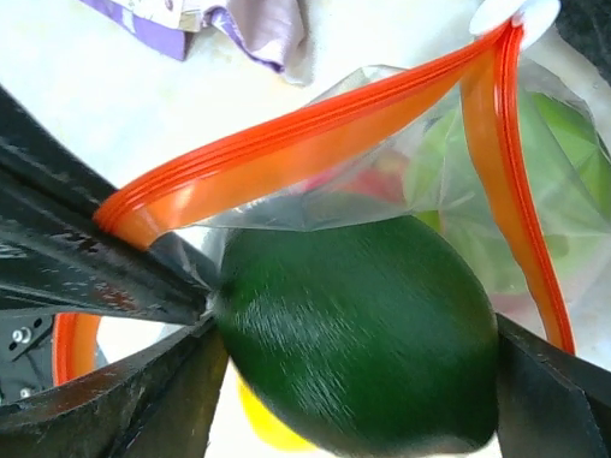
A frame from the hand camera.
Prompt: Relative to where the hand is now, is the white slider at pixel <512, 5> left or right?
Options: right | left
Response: right

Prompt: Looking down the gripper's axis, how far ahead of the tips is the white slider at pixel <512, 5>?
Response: 1.8 cm

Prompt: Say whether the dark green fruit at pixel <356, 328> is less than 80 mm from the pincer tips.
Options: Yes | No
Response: Yes

